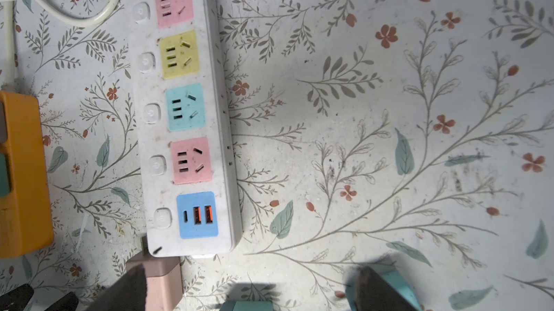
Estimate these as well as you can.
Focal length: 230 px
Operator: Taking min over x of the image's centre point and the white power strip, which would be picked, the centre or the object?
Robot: The object
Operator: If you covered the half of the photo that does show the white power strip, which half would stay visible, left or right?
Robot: Right
